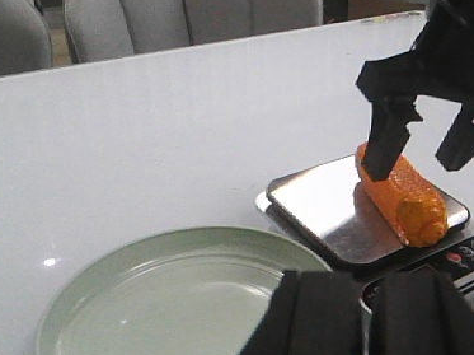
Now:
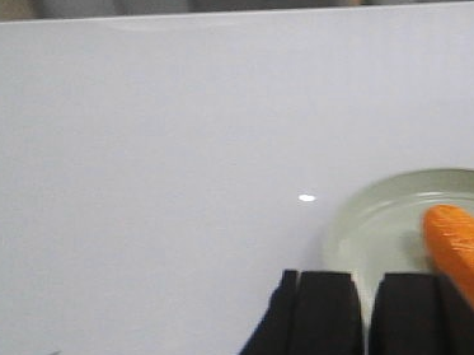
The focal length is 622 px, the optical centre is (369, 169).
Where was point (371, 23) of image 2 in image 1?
[80, 84]
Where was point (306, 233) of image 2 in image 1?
[22, 331]
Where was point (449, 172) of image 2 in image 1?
[169, 234]
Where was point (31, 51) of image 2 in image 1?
out of view
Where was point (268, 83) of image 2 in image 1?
out of view
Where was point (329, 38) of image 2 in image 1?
[32, 107]
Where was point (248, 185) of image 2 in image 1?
out of view
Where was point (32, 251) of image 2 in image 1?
out of view
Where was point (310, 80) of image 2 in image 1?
[13, 158]
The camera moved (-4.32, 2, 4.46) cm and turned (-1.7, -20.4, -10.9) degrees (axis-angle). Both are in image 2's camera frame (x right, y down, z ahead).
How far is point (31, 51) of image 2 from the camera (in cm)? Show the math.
In image 1: out of view, so can't triangulate
Depth by eye ≈ 71.8 cm
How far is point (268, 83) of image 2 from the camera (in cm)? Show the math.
In image 1: out of view, so can't triangulate
Depth by eye ≈ 67.2 cm
